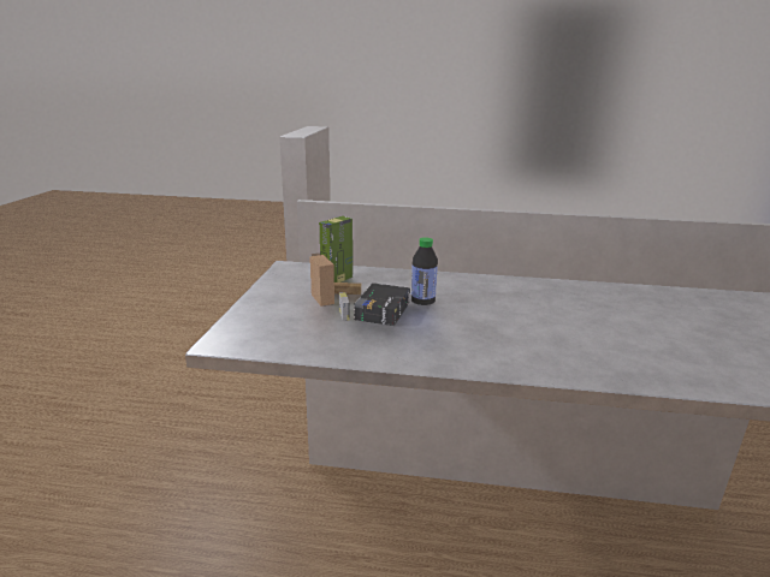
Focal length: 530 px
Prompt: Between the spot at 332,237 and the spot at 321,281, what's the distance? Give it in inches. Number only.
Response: 5

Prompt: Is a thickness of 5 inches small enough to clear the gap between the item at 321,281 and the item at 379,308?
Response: no

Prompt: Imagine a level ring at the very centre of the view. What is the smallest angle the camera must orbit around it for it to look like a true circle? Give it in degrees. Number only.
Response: 67

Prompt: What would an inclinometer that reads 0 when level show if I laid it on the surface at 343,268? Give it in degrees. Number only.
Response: 90

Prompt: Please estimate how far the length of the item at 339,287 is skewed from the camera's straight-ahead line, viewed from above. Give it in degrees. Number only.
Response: 88

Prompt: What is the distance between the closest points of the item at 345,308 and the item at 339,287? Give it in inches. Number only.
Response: 3

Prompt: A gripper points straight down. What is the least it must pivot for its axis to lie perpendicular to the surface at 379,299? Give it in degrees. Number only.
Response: 0

